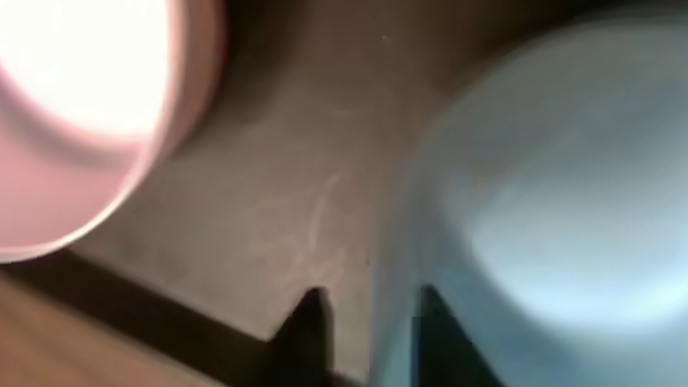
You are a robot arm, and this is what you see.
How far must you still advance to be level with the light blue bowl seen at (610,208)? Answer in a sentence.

In the pointing direction, the distance still to close between the jaws and the light blue bowl seen at (610,208) is 4.6 centimetres.

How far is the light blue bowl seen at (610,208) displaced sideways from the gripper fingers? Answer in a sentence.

Centering the tool tip on the light blue bowl seen at (610,208) calls for a sideways translation of 6.5 centimetres right.

